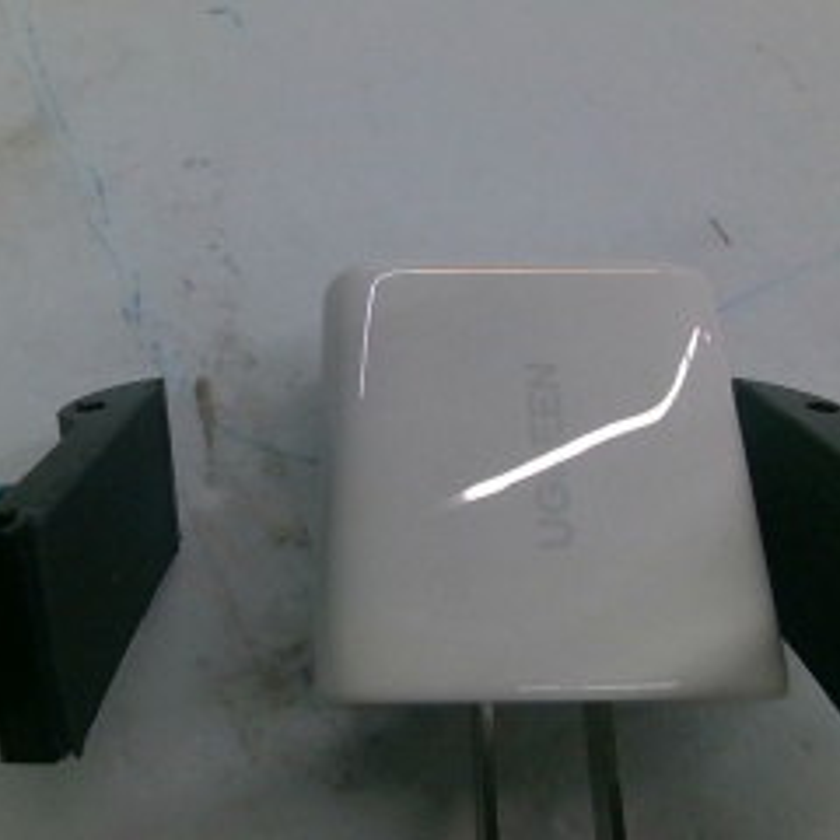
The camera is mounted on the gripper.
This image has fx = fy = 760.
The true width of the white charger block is 4 cm.
